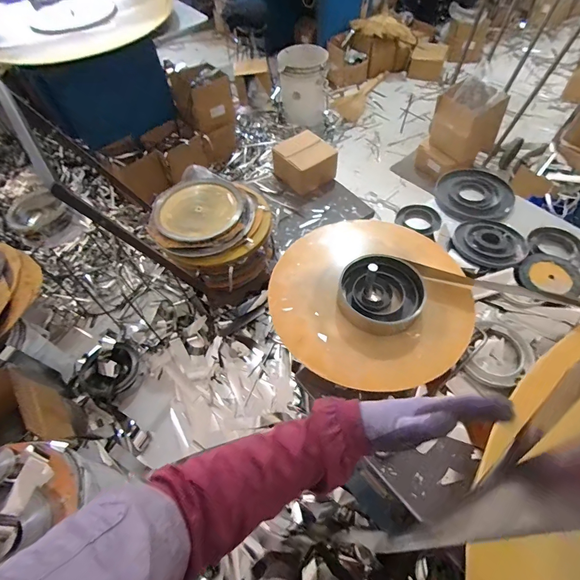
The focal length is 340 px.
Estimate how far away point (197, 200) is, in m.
1.271
